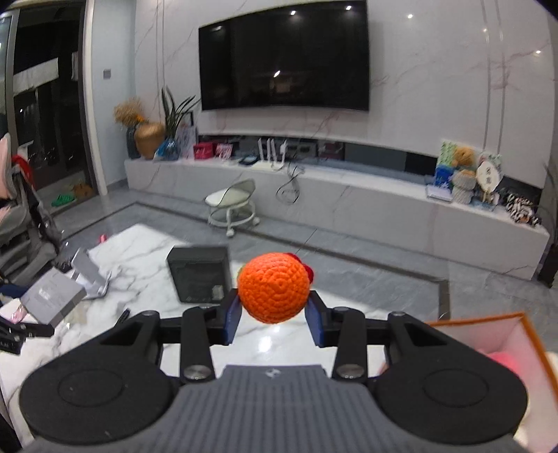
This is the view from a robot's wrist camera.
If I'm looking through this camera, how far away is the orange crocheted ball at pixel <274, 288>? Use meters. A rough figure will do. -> 0.12
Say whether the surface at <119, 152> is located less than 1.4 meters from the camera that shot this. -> No.
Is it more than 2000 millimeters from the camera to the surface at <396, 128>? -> No.
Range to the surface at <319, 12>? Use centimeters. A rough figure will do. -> 109
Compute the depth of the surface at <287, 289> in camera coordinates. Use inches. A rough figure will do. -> 5
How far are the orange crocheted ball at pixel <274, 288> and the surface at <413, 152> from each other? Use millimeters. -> 1542
